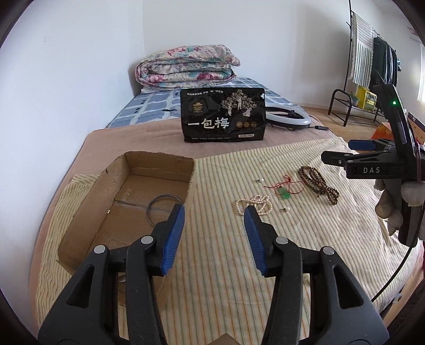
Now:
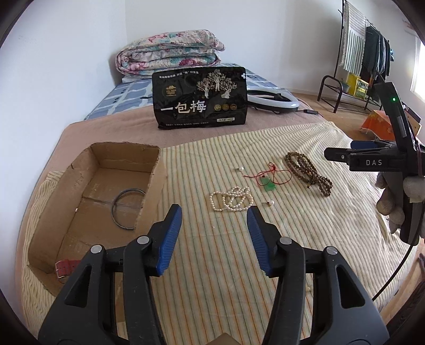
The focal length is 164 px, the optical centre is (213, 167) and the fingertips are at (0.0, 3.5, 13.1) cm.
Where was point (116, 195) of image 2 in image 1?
[150, 199]
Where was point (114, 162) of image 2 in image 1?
[147, 169]
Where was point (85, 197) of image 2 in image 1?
[118, 200]
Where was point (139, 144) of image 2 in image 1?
[173, 155]
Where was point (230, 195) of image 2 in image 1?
[253, 202]
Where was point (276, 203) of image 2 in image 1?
[291, 210]
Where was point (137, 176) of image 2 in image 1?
[170, 184]
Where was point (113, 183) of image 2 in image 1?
[146, 189]
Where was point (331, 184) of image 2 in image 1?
[338, 194]
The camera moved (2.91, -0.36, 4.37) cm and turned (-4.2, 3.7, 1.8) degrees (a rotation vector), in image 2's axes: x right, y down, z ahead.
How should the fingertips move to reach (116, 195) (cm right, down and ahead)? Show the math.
Same point in image 1: (150, 199)
Lens distortion: too large to triangulate
Depth ≈ 24.1 cm
Right of the camera ≈ -16.5 cm
Down from the camera ≈ 4.7 cm
Offset = (right, down, depth) - fingertips = (-16.5, 4.7, 24.1) - (0.0, 3.5, 13.1) = (-16.5, 1.2, 11.0) cm
Between the fingers? no
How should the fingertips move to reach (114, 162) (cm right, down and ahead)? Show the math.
Same point in image 1: (147, 169)
Lens distortion: too large to triangulate
Depth ≈ 27.5 cm
Right of the camera ≈ -18.9 cm
Down from the camera ≈ -1.1 cm
Offset = (right, down, depth) - fingertips = (-18.9, -1.1, 27.5) - (0.0, 3.5, 13.1) = (-18.9, -4.6, 14.4) cm
Between the fingers? no
